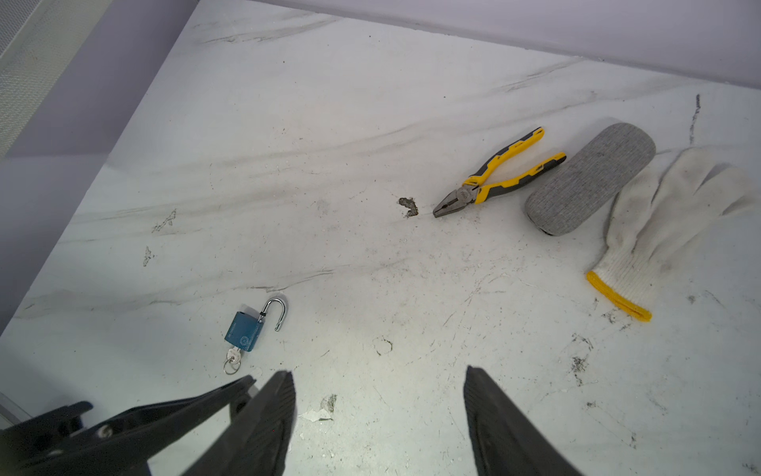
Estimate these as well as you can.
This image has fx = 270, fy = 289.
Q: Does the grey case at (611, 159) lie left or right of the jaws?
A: right
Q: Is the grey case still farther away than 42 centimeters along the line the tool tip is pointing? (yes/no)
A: no
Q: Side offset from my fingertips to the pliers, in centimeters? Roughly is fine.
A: 12 right
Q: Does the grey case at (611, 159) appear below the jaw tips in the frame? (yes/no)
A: no
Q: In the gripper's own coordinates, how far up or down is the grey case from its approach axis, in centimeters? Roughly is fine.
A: 2 up
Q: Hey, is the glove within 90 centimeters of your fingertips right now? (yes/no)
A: yes
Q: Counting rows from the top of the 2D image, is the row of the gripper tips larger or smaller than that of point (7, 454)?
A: smaller
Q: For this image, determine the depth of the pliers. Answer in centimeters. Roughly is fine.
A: 34
